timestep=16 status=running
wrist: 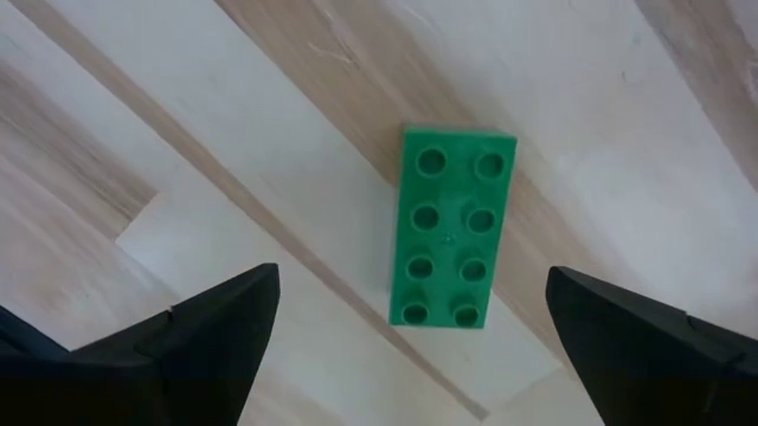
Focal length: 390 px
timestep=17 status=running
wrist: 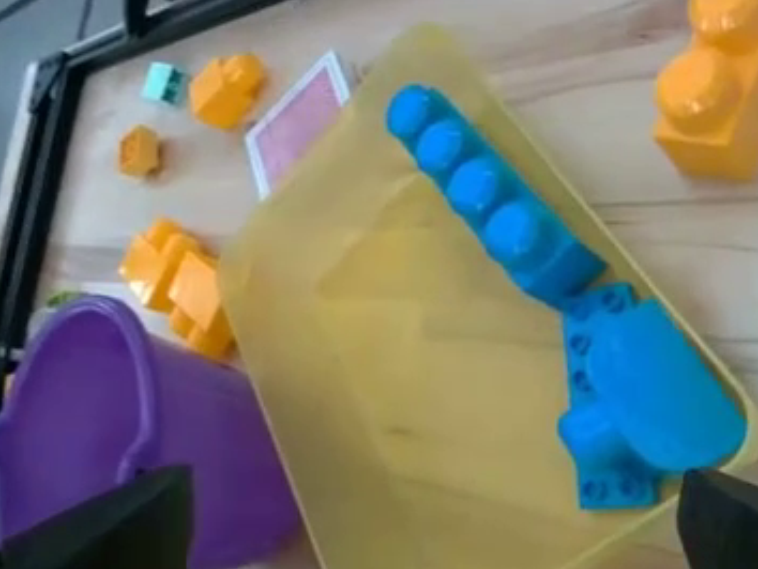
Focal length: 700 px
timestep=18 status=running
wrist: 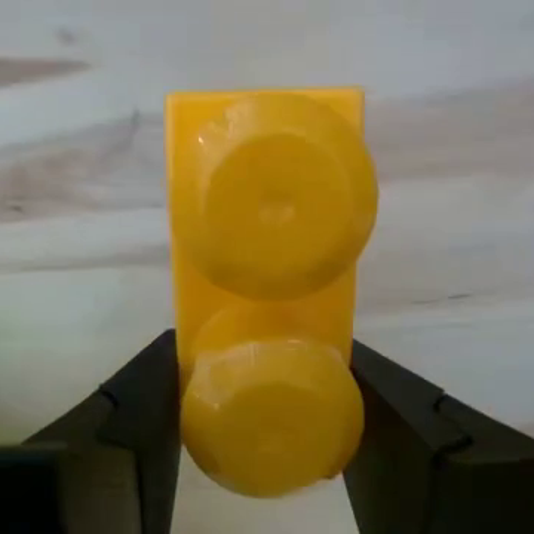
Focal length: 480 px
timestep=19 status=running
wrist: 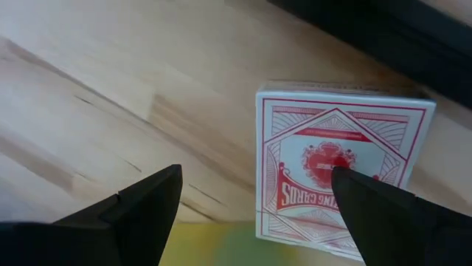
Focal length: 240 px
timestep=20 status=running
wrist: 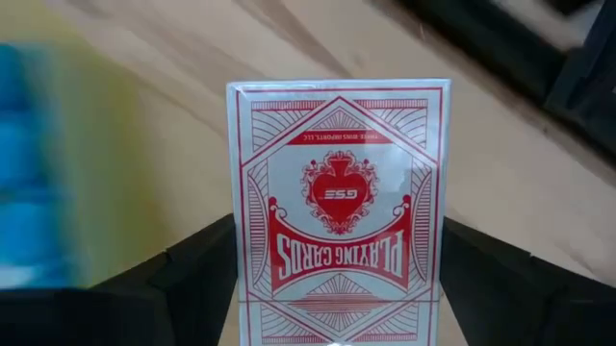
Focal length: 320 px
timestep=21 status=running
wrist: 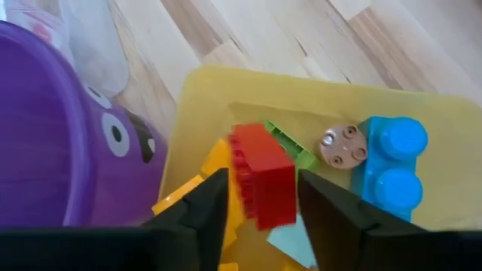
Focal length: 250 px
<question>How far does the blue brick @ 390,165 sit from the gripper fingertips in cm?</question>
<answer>Right now, the blue brick @ 390,165 is 9.9 cm from the gripper tips.</answer>
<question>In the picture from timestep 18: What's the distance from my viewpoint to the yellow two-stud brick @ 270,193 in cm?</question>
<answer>In camera coordinates, the yellow two-stud brick @ 270,193 has a depth of 6.7 cm.</answer>
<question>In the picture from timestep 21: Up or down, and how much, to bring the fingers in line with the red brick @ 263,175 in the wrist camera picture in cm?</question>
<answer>The TCP, moving up or down in the tool frame to center on the red brick @ 263,175, needs to go 1.1 cm up.</answer>
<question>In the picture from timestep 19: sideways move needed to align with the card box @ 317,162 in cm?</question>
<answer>The lateral move that lines the hand up with the card box @ 317,162 is 2.9 cm to the right.</answer>
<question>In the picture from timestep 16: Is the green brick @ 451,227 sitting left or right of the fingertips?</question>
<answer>Relative to my fingers, the green brick @ 451,227 is on my right.</answer>
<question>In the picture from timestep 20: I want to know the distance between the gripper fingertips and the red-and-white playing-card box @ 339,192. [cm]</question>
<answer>The Euclidean distance from the gripper fingertips to the red-and-white playing-card box @ 339,192 is 2.0 cm.</answer>
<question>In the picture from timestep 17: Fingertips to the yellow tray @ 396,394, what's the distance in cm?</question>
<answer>The distance separating the yellow tray @ 396,394 from the fingertips is 28.0 cm.</answer>
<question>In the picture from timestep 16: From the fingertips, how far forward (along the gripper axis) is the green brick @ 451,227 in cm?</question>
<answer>Moving straight along its axis, the tool tip reaches the level of the green brick @ 451,227 after 0.9 cm.</answer>
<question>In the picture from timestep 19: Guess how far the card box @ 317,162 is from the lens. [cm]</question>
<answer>The distance between the lens and the card box @ 317,162 is 11.8 cm.</answer>
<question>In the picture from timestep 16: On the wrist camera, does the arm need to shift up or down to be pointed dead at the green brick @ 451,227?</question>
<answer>To line up on the green brick @ 451,227, the camera view shows the gripper should go up.</answer>
